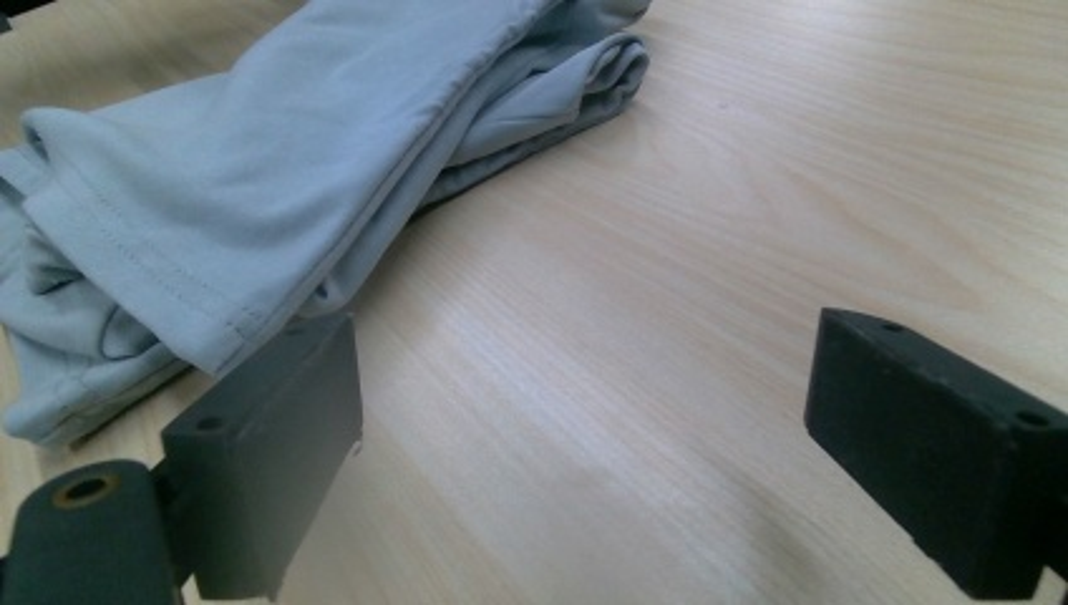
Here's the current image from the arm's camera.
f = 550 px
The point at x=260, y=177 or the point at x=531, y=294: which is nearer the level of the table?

the point at x=531, y=294

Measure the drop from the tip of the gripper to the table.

3.3 cm

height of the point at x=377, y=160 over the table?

3.4 cm

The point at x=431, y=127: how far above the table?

3.3 cm

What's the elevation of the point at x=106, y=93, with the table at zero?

0.0 cm

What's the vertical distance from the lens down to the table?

12.6 cm

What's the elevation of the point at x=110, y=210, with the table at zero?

3.8 cm

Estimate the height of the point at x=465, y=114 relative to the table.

2.6 cm

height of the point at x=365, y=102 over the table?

2.6 cm

